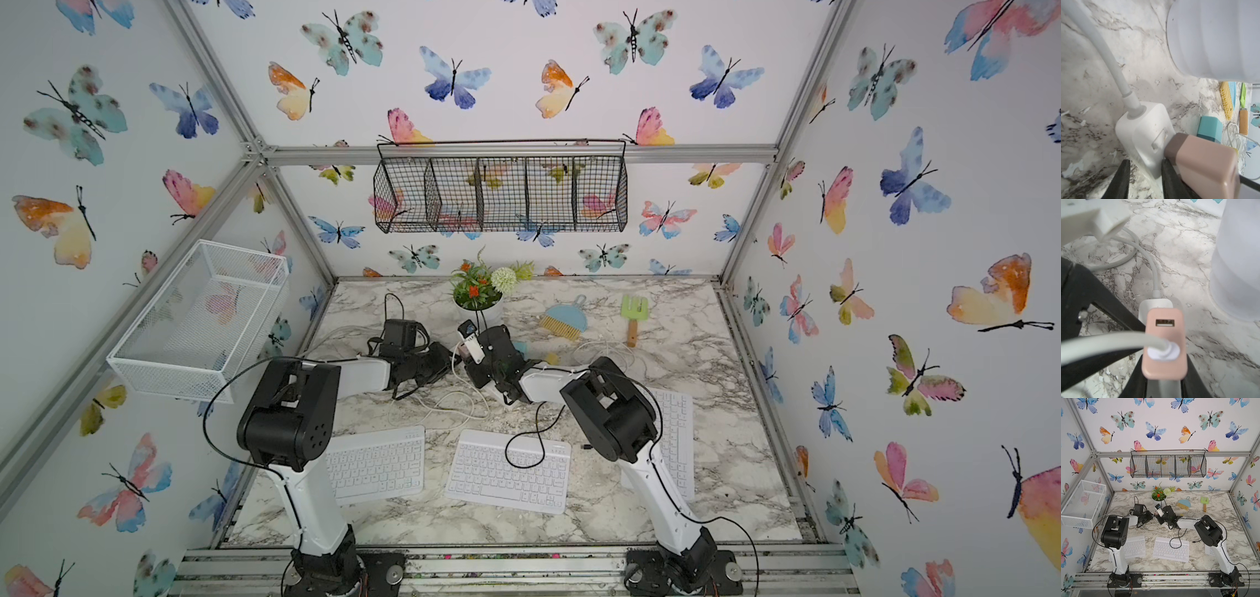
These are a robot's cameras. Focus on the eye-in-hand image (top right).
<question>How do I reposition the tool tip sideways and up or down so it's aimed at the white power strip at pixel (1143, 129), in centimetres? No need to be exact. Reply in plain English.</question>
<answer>About 0 cm to the left and 4 cm up.</answer>
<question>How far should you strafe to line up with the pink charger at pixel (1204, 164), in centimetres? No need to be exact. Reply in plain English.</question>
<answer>4 cm to the right, more or less.</answer>
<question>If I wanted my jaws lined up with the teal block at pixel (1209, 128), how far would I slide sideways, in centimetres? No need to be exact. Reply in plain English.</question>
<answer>From here, 11 cm to the right.</answer>
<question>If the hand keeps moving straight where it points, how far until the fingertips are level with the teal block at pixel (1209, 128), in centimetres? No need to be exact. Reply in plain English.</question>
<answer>Something like 8 cm.</answer>
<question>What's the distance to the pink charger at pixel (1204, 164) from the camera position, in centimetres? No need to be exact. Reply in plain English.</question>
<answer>Approximately 7 cm.</answer>
